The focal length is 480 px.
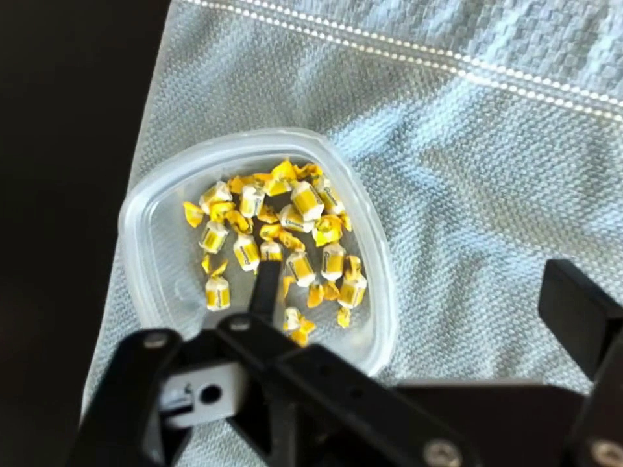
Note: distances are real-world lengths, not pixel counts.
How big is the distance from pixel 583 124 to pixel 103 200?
351mm

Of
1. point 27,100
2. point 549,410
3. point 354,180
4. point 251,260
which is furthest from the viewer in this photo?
point 27,100

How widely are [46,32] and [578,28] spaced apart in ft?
1.260

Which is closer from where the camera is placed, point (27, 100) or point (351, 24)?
point (351, 24)

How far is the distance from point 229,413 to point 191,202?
25.5cm

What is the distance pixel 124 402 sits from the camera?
3.54 inches

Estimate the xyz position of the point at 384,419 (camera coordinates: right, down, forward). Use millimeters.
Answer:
(12, 30, 76)

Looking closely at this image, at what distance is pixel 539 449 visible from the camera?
3.11 inches

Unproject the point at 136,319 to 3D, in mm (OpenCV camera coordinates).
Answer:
(-143, 70, 394)

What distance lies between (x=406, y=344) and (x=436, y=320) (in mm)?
27

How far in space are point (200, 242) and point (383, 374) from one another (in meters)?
0.164

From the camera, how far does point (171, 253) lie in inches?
13.98

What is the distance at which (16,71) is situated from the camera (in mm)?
396

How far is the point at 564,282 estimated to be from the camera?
0.144m

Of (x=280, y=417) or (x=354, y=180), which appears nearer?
(x=280, y=417)

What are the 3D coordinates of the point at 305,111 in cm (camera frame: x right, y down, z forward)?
(-0.4, -8.4, 33.0)

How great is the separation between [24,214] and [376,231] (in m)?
0.317

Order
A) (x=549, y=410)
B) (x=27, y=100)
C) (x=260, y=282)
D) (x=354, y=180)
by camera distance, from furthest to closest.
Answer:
(x=27, y=100) > (x=354, y=180) > (x=260, y=282) > (x=549, y=410)

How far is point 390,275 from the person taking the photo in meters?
0.282

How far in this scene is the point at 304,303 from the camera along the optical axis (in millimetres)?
341

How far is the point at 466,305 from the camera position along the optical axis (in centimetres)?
31.4

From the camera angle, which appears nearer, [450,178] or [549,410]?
[549,410]

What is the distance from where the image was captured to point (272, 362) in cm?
9.6
